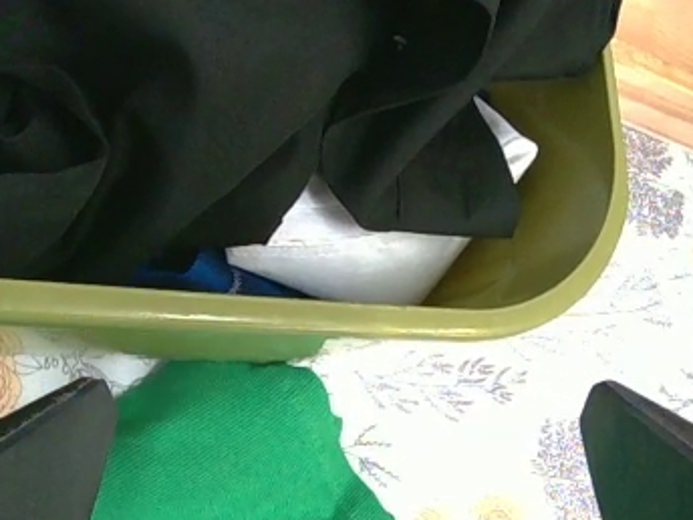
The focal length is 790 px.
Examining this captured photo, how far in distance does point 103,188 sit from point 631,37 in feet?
1.486

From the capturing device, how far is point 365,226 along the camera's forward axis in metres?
0.243

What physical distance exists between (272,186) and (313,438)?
0.145 meters

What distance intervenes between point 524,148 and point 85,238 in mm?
155

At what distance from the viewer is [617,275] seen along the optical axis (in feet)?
1.604

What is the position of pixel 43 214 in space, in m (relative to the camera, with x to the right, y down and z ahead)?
(-0.074, -0.011, 0.192)

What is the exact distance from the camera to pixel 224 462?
0.317 meters

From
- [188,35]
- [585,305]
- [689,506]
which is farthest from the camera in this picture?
[585,305]

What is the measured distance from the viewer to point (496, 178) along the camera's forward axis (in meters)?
0.269

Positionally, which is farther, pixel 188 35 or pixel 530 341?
pixel 530 341

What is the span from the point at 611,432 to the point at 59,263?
155mm

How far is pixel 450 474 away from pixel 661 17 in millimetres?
380

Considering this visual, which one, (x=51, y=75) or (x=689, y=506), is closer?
(x=689, y=506)

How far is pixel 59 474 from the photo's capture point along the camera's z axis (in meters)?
0.121

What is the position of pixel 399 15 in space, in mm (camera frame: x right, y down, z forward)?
(16, -75, 242)

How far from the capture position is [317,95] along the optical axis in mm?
215

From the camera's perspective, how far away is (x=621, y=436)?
0.413ft

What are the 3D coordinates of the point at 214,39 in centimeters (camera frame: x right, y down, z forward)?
(-3.1, -5.2, 18.8)

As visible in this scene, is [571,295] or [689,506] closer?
[689,506]

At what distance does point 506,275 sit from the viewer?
28.2cm

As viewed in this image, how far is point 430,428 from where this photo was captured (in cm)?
40.1

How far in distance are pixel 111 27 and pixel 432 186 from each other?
0.115m

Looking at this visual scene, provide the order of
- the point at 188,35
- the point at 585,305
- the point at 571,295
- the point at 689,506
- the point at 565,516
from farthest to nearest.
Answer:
the point at 585,305, the point at 565,516, the point at 571,295, the point at 188,35, the point at 689,506
